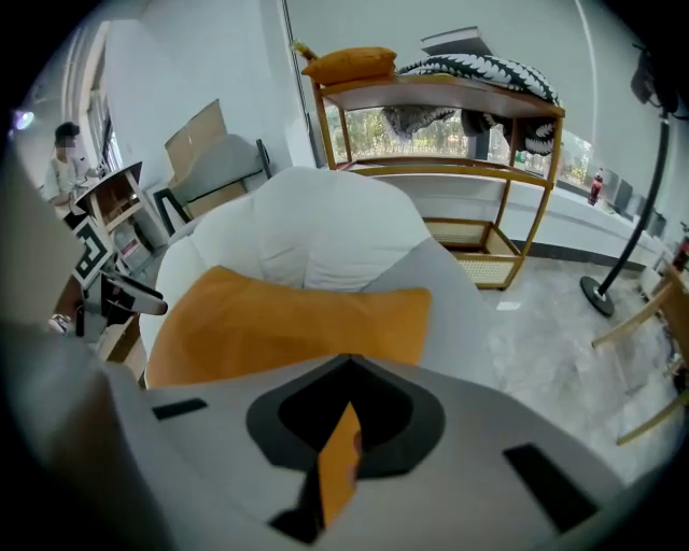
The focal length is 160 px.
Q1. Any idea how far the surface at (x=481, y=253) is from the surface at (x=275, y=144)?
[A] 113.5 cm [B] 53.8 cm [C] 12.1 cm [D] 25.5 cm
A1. [A]

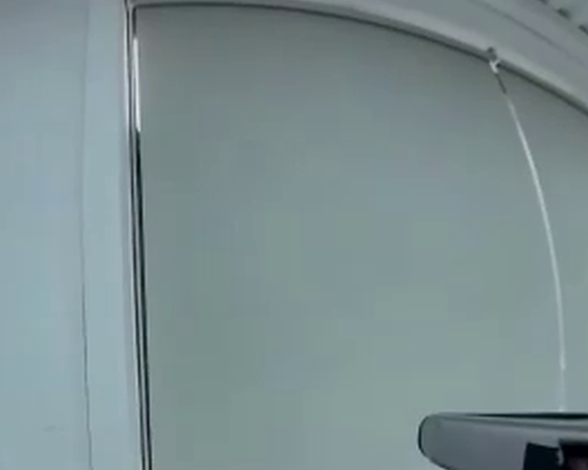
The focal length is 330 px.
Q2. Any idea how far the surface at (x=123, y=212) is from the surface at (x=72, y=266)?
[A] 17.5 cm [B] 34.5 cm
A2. [A]

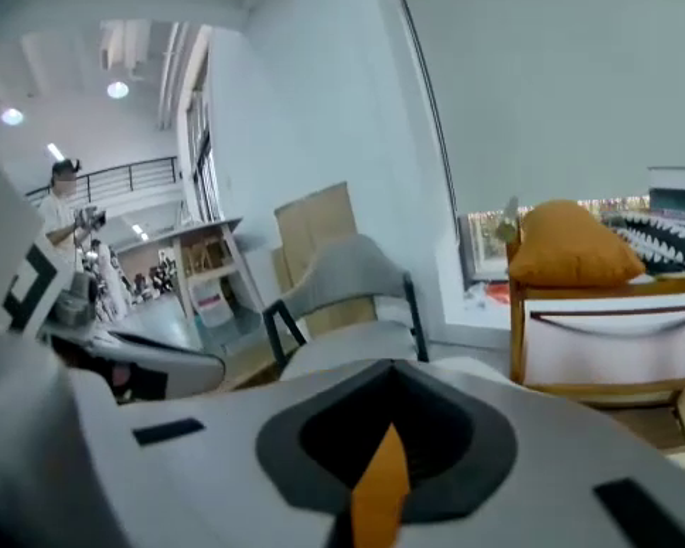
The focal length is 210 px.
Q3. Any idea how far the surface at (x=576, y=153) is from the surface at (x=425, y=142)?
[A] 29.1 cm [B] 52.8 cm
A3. [B]

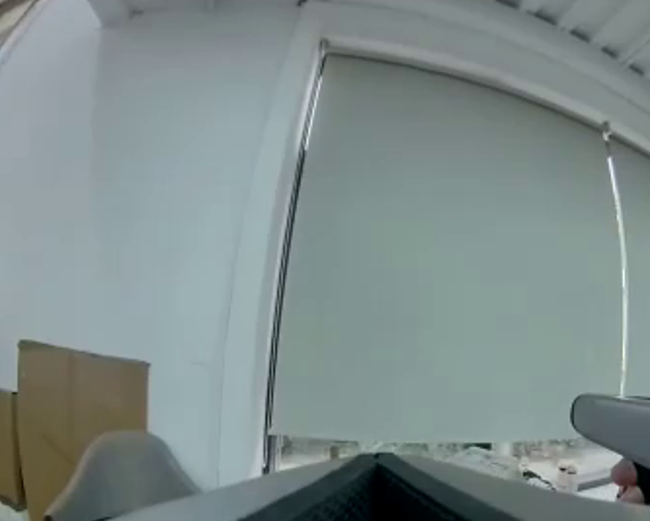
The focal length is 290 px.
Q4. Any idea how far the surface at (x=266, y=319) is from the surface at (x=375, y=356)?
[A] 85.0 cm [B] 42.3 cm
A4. [B]

